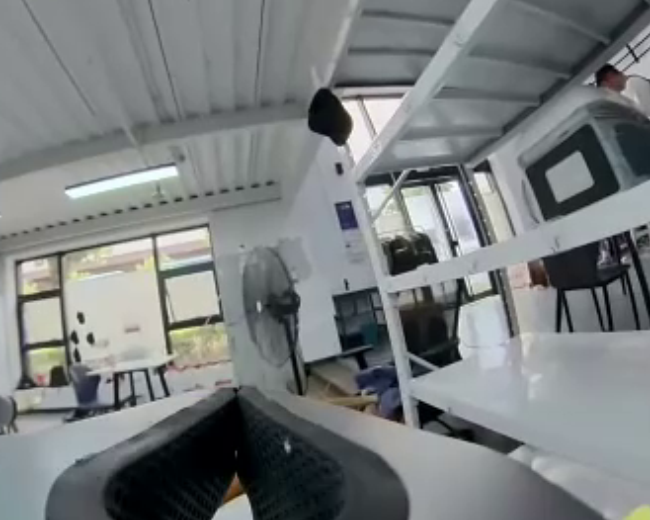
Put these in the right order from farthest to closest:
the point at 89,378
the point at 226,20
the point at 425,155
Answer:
the point at 89,378, the point at 226,20, the point at 425,155

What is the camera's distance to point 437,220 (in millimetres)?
5543

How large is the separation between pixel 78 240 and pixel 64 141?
7.700ft

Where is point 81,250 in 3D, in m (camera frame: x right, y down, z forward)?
(-3.823, -0.126, 3.702)

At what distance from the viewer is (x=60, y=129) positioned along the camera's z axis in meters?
1.805

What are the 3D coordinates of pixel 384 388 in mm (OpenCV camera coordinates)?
(321, 651, 1516)

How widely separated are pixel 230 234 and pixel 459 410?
12.974 feet

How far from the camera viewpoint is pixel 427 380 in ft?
3.314

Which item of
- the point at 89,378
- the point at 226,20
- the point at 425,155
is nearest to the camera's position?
the point at 425,155

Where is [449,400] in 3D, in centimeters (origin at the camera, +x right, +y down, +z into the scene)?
(37.0, 39.6, 83.3)

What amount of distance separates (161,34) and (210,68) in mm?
510

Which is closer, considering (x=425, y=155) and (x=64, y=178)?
(x=425, y=155)

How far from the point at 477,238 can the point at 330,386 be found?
4258 millimetres

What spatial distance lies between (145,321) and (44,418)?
6.807ft

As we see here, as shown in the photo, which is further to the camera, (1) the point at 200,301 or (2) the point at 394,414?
(1) the point at 200,301

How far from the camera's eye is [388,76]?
4.070ft

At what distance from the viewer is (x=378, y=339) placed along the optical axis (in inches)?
161.26

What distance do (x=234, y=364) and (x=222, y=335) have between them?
725mm

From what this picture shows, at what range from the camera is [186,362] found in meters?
3.763

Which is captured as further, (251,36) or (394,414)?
(251,36)

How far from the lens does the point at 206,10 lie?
147.0cm

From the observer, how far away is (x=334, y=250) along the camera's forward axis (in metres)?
4.613

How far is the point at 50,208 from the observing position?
2.879m
